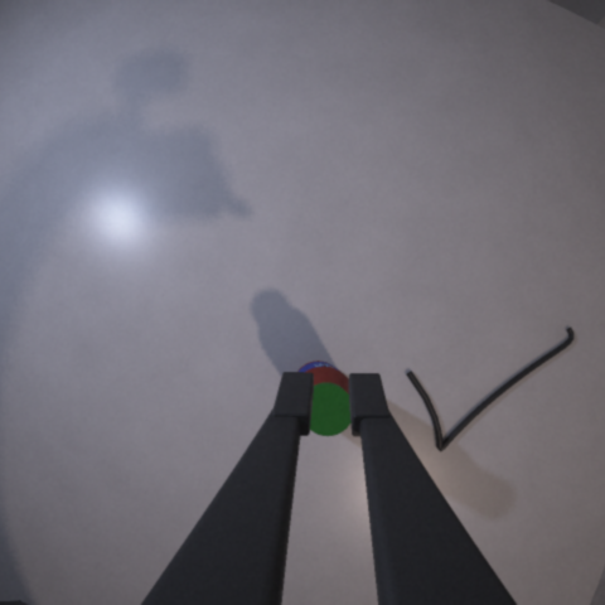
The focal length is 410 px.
Which direction and how far sideways to align the fingertips with the spot at pixel (159, 54)?
[a] right by 193 mm [b] left by 193 mm
[b]

Which direction and how far sideways to align the fingertips with the bottle at (329, 398)?
Left by 2 mm

Which direction and how far sideways to align the fingertips with the spot at pixel (58, 560)?
[a] left by 301 mm [b] right by 301 mm
[a]

Which direction and how far sideways to align the fingertips with the spot at pixel (57, 233)?
[a] right by 277 mm [b] left by 277 mm
[b]

how far forward along the gripper's axis is the bottle at (329, 398) relative to the finger tips
[a] 109 mm [b] 164 mm [c] 73 mm [d] 246 mm
[c]

In the end effector frame, what up/down move lines me up with the bottle at (329, 398)?
[a] down by 47 mm [b] up by 47 mm
[a]

